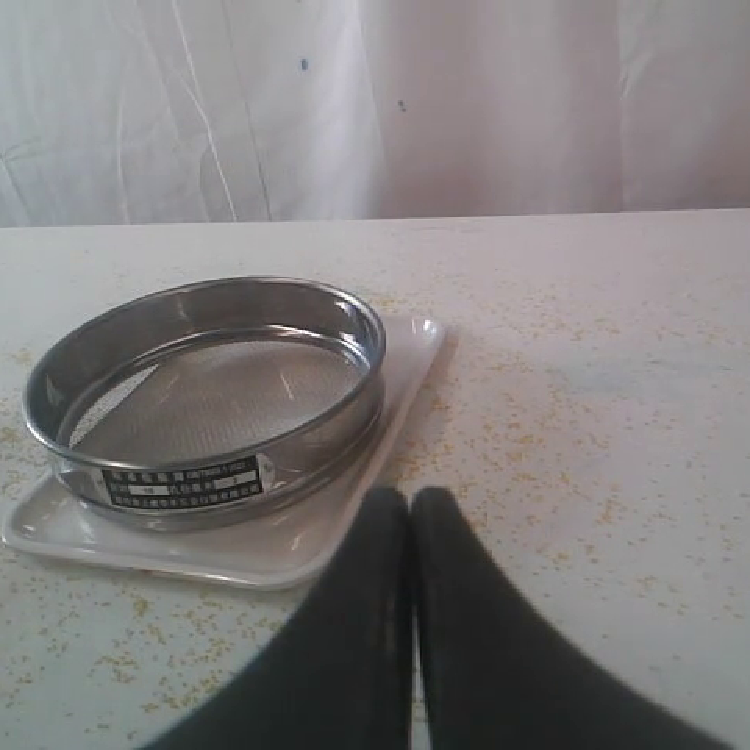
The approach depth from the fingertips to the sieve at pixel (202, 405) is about 34.9 centimeters.
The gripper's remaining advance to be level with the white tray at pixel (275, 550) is 21.9 centimeters.
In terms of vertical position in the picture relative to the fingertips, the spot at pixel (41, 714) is further down.
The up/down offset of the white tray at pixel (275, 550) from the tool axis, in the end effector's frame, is 15.4 centimeters down.
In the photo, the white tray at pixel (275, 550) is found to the left of the gripper.
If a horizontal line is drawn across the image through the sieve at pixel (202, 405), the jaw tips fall below it.
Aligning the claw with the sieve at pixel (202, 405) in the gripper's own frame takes 12.0 centimeters left and 13.6 centimeters down.
